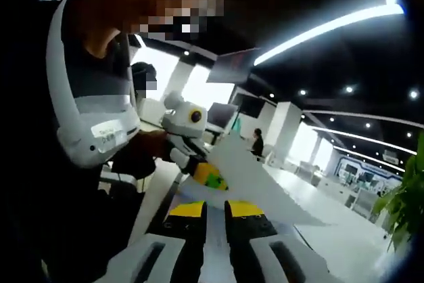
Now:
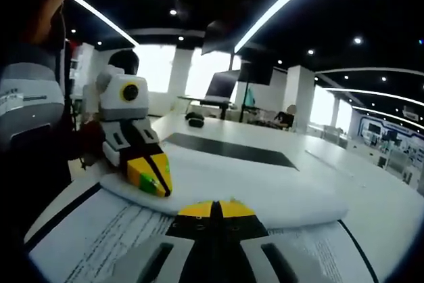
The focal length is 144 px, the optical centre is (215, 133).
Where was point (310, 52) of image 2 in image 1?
[303, 92]
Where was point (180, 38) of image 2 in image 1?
[186, 52]
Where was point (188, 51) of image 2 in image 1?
[189, 66]
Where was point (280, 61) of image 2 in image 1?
[272, 95]
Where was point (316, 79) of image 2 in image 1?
[302, 117]
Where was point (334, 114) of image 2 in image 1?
[314, 151]
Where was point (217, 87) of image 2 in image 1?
[214, 116]
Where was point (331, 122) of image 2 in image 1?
[310, 159]
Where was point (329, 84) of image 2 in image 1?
[315, 123]
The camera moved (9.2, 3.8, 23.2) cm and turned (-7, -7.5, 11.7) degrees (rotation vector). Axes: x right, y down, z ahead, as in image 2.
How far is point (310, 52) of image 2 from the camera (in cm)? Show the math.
Match in image 1: (303, 92)
Lens distortion: too large to triangulate
Estimated depth ≈ 275.9 cm
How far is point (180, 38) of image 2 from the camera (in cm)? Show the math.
Match in image 1: (186, 52)
Lens distortion: too large to triangulate
Estimated depth ≈ 370.6 cm
